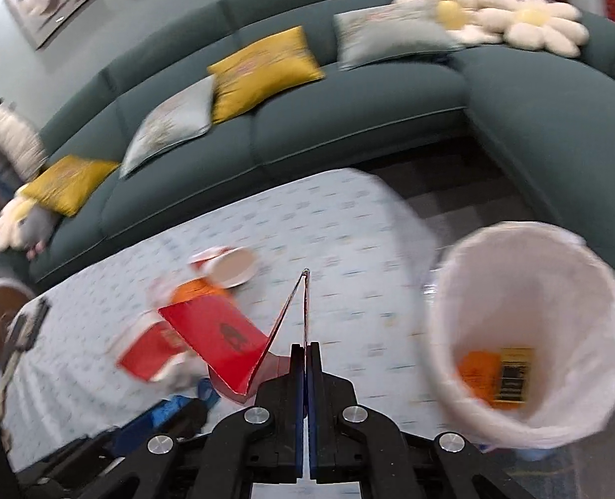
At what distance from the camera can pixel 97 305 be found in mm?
544

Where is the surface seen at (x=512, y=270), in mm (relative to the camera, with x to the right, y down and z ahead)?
(276, 22, 349)

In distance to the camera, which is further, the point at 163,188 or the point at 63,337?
the point at 163,188

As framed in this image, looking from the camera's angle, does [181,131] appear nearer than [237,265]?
No

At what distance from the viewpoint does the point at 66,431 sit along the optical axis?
35.4cm

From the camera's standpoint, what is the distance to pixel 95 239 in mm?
1051

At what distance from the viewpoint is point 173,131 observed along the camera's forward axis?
1.007 meters

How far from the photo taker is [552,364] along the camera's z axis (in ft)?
1.082

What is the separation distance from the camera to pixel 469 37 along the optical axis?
0.911 metres

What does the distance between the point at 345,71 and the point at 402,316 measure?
94.0 centimetres

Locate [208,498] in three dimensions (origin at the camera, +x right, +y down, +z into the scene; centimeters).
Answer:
(-2.0, 5.0, 4.5)

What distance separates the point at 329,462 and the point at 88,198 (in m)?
1.565

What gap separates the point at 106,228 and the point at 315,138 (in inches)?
34.06

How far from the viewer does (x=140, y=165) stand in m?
1.067

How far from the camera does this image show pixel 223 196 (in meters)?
0.990

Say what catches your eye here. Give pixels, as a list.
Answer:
- red folded card (225,337)

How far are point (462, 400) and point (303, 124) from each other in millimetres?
845

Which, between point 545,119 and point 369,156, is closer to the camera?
point 545,119
